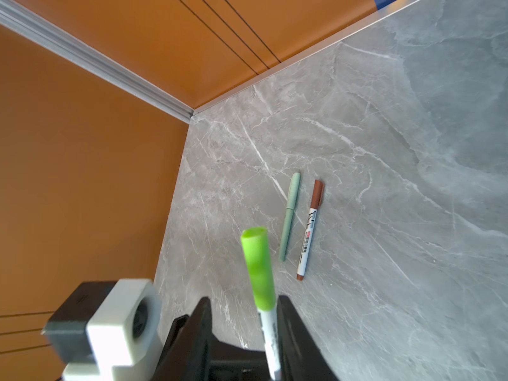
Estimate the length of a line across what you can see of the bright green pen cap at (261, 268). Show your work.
Physical size ≈ 1.1 cm
Opposite edges: (248, 270), (271, 267)
Apparent size = √((271 − 248)² + (270 − 267)²) = 23 px
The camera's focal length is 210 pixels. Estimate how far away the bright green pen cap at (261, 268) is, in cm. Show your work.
Depth = focal length × physical size / apparent size = 210 × 1.1 / 23 = 10.0 cm
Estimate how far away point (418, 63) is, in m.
0.28
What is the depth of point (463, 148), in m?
0.23
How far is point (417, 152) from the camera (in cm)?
25.3
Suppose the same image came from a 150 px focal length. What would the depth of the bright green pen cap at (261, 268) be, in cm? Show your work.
Depth = focal length × physical size / apparent size = 150 × 1.1 / 23 = 7.2 cm
